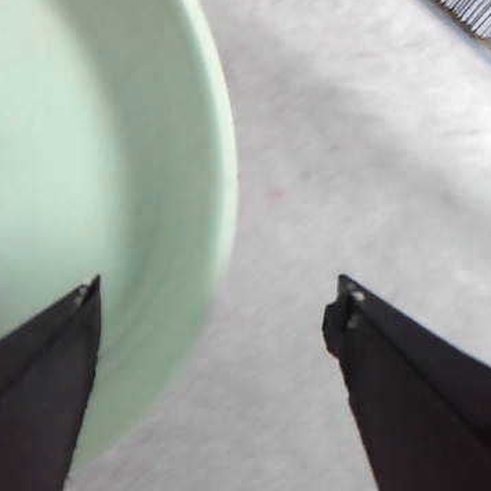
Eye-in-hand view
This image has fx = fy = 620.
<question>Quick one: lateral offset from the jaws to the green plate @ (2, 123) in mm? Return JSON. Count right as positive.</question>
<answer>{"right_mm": -73}</answer>
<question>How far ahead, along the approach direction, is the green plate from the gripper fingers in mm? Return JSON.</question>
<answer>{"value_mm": 88}</answer>
